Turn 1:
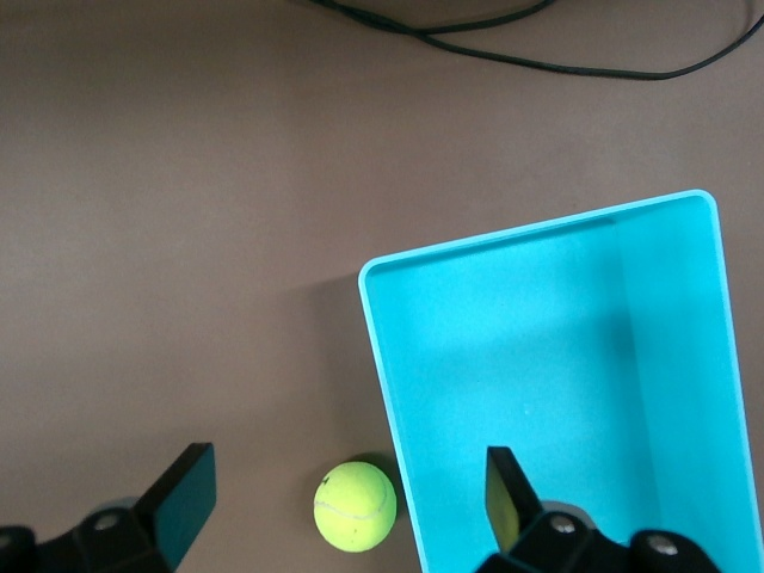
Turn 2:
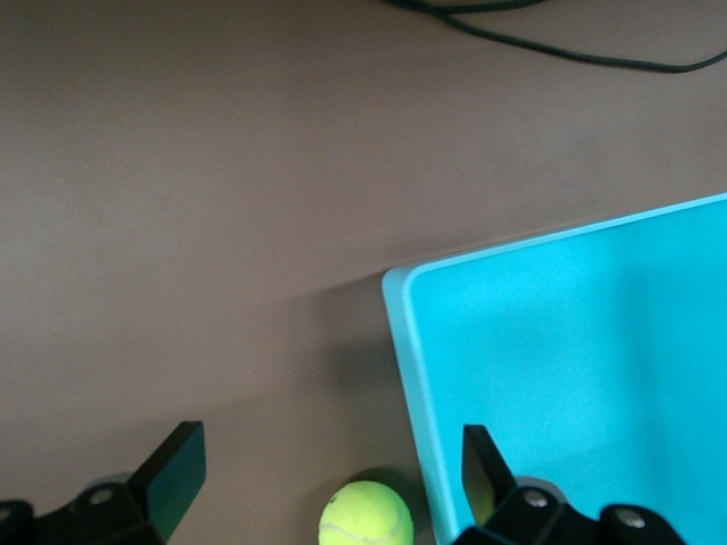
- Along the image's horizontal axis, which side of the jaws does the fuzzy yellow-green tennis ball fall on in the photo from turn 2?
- Right.
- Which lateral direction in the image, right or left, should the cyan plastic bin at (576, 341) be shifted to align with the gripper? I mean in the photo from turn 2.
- Left.
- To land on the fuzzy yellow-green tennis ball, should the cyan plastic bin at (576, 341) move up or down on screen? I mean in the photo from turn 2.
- Down.
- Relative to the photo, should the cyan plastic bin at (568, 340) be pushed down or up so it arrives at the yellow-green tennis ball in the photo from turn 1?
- Down.
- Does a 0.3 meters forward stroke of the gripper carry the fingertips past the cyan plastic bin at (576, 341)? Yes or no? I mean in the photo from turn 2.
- Yes.
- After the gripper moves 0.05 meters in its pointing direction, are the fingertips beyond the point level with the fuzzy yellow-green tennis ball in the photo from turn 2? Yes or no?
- No.
